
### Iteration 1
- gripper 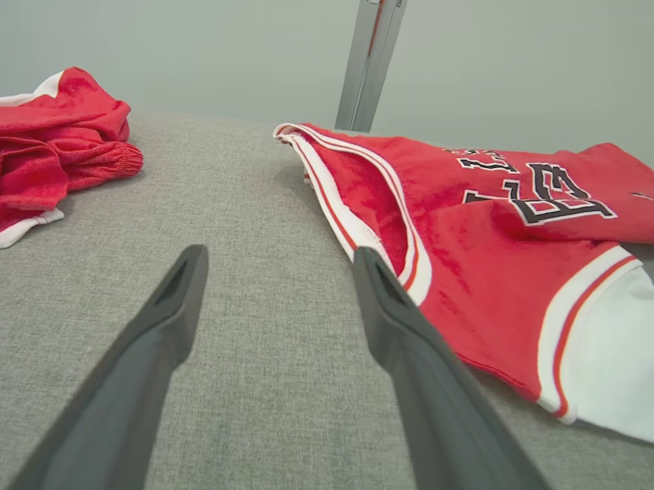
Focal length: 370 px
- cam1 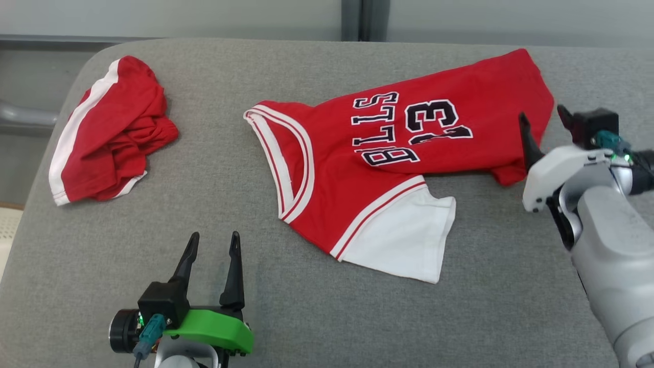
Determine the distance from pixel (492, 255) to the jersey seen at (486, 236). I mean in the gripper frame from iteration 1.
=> 15 millimetres.
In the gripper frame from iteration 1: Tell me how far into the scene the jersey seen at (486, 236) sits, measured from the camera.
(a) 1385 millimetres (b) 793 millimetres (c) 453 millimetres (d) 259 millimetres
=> d

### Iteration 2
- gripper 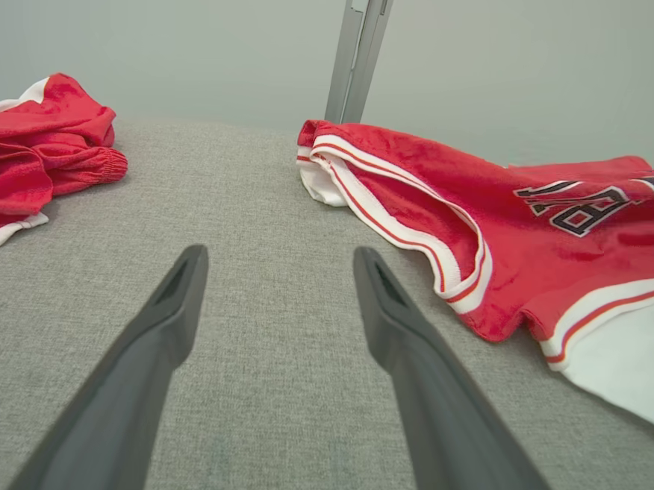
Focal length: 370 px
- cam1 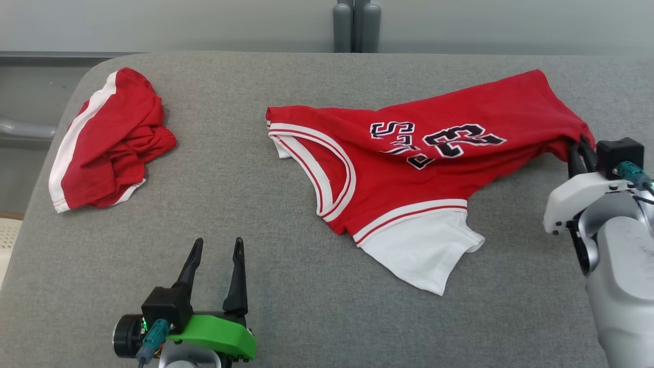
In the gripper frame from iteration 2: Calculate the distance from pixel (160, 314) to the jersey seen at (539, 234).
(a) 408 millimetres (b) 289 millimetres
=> b
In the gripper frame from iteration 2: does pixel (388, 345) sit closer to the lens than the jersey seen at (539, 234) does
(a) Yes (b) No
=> a
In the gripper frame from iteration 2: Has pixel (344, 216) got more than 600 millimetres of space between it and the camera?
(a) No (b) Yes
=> a
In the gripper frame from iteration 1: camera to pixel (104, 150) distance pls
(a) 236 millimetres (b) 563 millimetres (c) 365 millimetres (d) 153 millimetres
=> a
